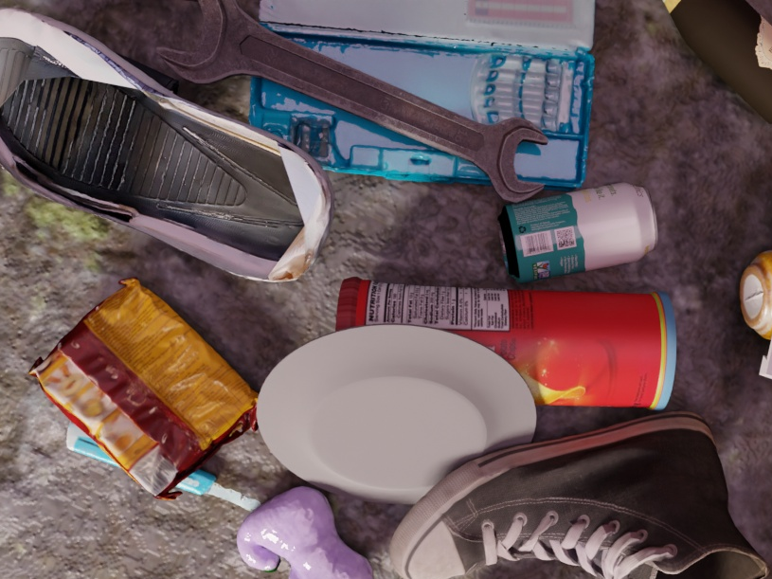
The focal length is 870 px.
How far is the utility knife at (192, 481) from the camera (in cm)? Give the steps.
Edges: (66, 436), (260, 503)
Physical size parallel to the image plane: about 14.4 cm
Size in pixels = sqrt((260 - 66)^2 + (503 - 436)^2) = 205 px
Distance from the camera = focal length * physical size / size in pixels = 870 * 14.4 / 205 = 61.1 cm
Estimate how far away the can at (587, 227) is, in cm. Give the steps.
Edges: (502, 245), (655, 214)
Physical size parallel to the image plane: about 10.6 cm
Size in pixels = sqrt((655 - 502)^2 + (245 - 214)^2) = 156 px
Distance from the camera = focal length * physical size / size in pixels = 870 * 10.6 / 156 = 59.1 cm
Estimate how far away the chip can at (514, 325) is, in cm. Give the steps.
Edges: (334, 327), (677, 344)
Physical size parallel to the image plane: about 22.9 cm
Size in pixels = sqrt((677 - 334)^2 + (344 - 327)^2) = 343 px
Distance from the camera = focal length * physical size / size in pixels = 870 * 22.9 / 343 = 58.1 cm
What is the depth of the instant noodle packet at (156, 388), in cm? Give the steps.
Edges: (80, 320), (213, 453)
Physical size parallel to the image plane: about 12.7 cm
Size in pixels = sqrt((213 - 80)^2 + (453 - 320)^2) = 188 px
Distance from the camera = focal length * physical size / size in pixels = 870 * 12.7 / 188 = 58.8 cm
